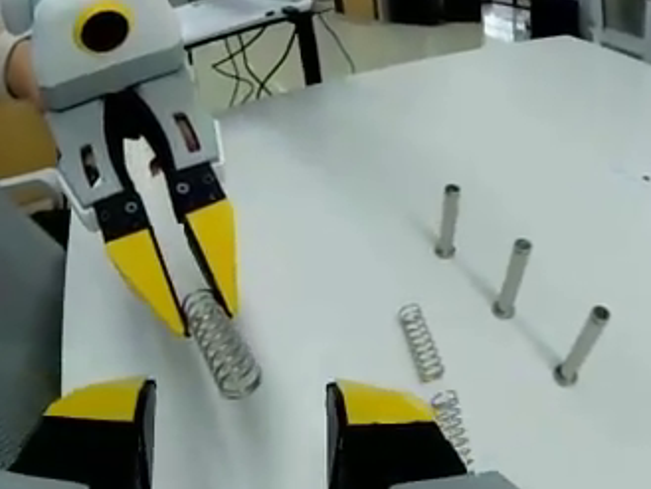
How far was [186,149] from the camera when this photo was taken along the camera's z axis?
0.180m

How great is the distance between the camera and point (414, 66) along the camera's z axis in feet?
2.313

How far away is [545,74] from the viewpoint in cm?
64.8

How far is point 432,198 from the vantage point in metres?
0.378

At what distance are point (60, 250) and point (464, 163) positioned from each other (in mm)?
425

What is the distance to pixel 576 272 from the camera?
0.288 meters

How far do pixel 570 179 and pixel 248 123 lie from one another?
16.47 inches

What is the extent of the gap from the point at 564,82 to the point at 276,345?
66.8cm

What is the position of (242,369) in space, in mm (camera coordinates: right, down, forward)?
(-27, 44, 140)

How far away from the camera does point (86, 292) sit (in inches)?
12.12

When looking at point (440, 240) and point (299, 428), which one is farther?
point (440, 240)

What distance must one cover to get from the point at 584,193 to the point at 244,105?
1.607 ft

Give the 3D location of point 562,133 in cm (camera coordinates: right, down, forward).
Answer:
(31.3, -12.8, 46.7)

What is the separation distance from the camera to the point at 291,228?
0.360 meters

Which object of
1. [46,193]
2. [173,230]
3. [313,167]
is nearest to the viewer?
[173,230]

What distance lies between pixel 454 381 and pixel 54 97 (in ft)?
0.869

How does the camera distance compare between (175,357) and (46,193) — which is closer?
(175,357)

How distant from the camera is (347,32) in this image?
4.163 metres

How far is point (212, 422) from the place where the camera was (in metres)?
0.221

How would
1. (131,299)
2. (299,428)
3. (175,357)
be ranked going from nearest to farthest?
(299,428) < (175,357) < (131,299)

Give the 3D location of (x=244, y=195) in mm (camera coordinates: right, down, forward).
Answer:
(-80, -49, 408)

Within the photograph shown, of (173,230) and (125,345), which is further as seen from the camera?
(173,230)

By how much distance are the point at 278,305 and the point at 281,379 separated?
62 mm
